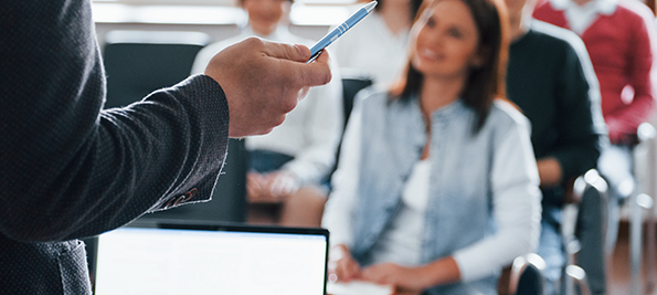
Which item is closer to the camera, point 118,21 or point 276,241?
point 276,241

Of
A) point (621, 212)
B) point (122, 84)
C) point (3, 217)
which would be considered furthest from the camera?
point (621, 212)

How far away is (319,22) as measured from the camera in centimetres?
522

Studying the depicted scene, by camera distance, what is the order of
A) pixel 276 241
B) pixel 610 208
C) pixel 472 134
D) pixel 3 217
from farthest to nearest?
pixel 610 208
pixel 472 134
pixel 276 241
pixel 3 217

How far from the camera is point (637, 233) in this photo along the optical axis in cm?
379

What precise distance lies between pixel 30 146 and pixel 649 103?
3.65 m

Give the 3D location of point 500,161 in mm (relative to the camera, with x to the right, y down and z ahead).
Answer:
(446, 37, 2366)

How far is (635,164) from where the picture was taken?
3806 mm

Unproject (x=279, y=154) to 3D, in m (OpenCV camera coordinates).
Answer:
(-0.19, 0.03, 3.55)

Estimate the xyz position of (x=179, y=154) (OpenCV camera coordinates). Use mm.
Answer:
(-112, 5, 690)

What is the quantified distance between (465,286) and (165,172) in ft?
5.48

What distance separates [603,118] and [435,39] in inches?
66.1

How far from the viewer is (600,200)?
335cm

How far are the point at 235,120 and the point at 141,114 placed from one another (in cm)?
9

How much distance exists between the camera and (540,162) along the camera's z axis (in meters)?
2.96

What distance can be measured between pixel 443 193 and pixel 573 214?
802 millimetres

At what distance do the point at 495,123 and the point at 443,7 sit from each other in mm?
379

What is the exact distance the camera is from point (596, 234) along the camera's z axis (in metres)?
3.45

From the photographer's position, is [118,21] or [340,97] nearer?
[340,97]

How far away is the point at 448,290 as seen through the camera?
2244mm

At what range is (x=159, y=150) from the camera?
676 millimetres

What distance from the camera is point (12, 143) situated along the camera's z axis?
605mm

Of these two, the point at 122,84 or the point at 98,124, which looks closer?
the point at 98,124
